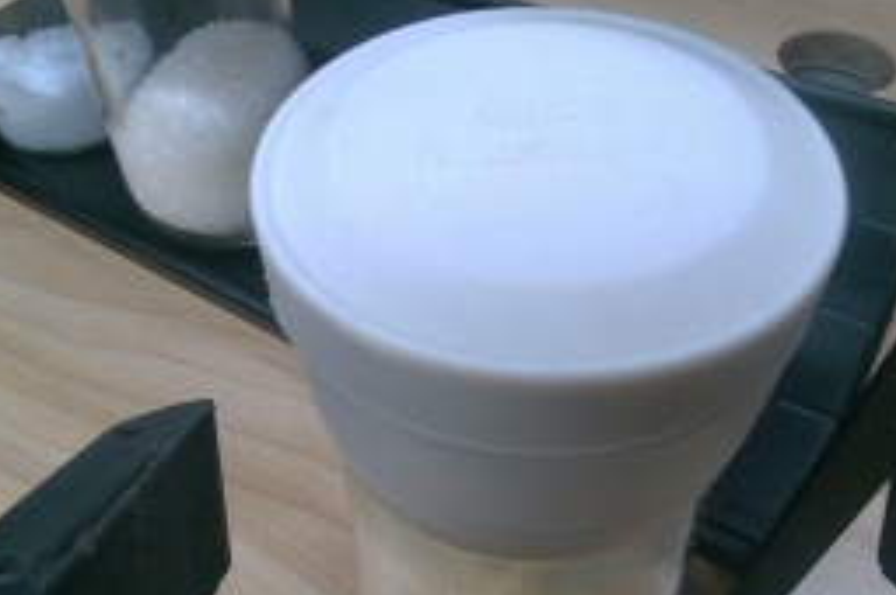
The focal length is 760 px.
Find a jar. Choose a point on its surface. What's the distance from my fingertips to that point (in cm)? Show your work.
Where the fingertips would meet: at (539, 423), depth ≈ 11.2 cm
Jar: at (194, 96), depth ≈ 20.4 cm
Ahead = object depth - fingertip depth = 20.4 - 11.2 = 9.2 cm
Right of the fingertips ≈ -8.5 cm
Down from the fingertips ≈ -8.3 cm
Straight-line distance = √(ahead² + right² + down²) = √(9.2² + (-8.5)² + (-8.3)²) = 15.0 cm
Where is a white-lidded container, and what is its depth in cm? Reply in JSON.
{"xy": [547, 187], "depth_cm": 6.7}
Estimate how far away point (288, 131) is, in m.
0.07
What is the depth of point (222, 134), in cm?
21.3
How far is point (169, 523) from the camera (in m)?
0.08
